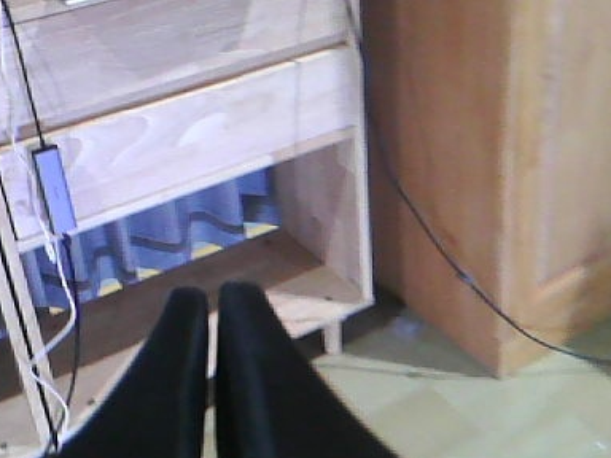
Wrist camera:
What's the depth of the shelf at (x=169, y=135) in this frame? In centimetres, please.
108 cm

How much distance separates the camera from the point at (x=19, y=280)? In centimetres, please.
106 cm

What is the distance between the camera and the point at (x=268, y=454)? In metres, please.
0.08 m

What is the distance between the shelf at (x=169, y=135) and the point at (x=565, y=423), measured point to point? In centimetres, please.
80 cm

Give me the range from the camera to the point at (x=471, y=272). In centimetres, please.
141 cm

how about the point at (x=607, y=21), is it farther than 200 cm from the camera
no

